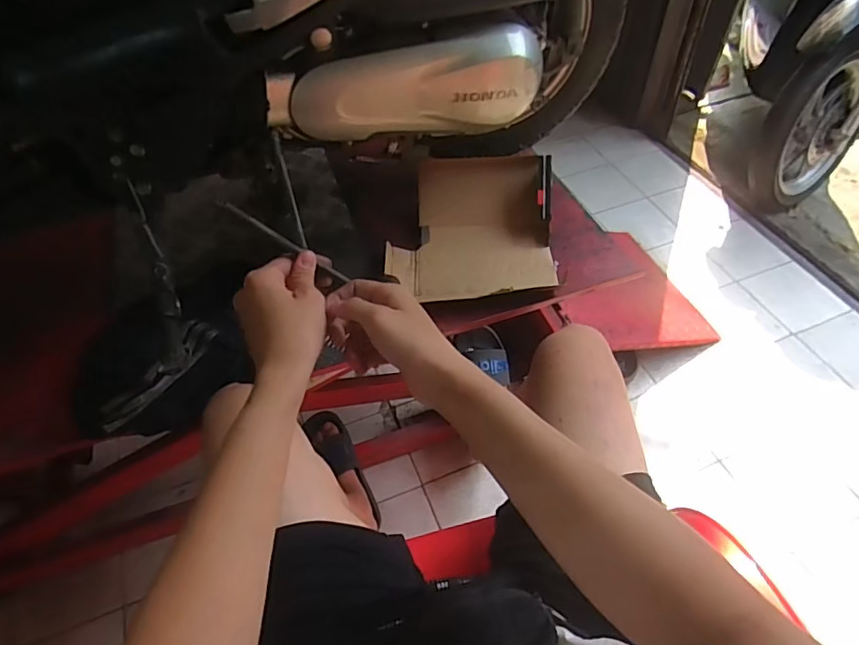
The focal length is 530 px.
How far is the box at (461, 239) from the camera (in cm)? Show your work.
Edge pixels: (384, 261), (555, 262)
True span ≈ 26.7 cm
Span in the image = √((555 − 384)² + (262 − 261)²) = 171 px
Depth = focal length × true span / span in the image = 530 × 26.7 / 171 = 82.8 cm
